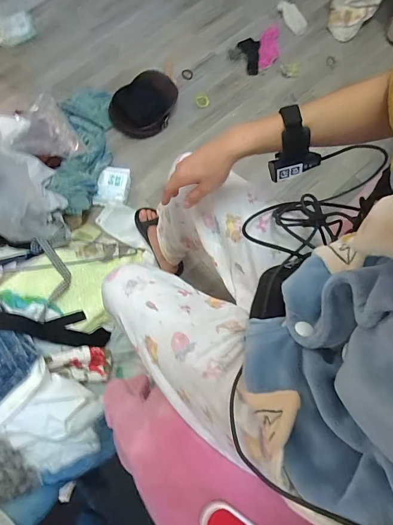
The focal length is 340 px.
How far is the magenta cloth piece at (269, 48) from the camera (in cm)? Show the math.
Edges: (269, 27), (268, 68)
Actual size ≈ 15.6 cm
Size in pixels = √((269 - 268)² + (68 - 27)²) = 41 px
Distance = focal length · actual size / size in pixels = 340 · 15.6 / 41 = 129.4 cm
